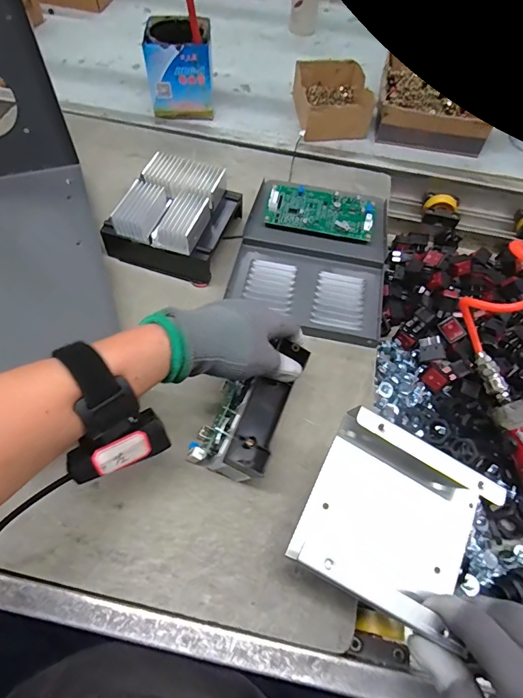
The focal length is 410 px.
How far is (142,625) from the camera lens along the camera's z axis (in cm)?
31.6

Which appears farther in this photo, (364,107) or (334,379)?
(364,107)

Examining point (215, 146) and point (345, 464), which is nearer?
point (345, 464)

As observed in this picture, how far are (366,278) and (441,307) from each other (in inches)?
4.50

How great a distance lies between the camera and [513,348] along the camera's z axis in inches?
20.83

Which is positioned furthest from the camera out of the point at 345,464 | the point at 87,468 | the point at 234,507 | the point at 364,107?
the point at 364,107

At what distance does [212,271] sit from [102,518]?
29.7 cm

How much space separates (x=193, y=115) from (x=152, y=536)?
0.60 meters

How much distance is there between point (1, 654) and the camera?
0.43 meters

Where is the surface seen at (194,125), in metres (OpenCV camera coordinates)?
(-0.104, -0.350, 0.645)

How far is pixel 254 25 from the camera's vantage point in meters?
0.83

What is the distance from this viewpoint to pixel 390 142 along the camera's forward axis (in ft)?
2.13

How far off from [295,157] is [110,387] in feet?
1.65

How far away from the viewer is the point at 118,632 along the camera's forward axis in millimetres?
312

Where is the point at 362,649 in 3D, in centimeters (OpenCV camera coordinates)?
(8.3, 24.8, 34.1)

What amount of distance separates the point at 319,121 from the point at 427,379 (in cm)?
40.8

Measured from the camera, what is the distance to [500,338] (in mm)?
541

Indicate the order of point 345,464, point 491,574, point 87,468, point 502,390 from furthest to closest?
1. point 502,390
2. point 491,574
3. point 345,464
4. point 87,468

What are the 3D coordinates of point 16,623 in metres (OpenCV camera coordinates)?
(-0.262, 0.293, 0.440)

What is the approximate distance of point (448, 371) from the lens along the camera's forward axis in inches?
20.33

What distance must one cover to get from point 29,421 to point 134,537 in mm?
170

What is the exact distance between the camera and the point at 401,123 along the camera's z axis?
24.13 inches

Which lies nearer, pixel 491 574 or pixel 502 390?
pixel 491 574
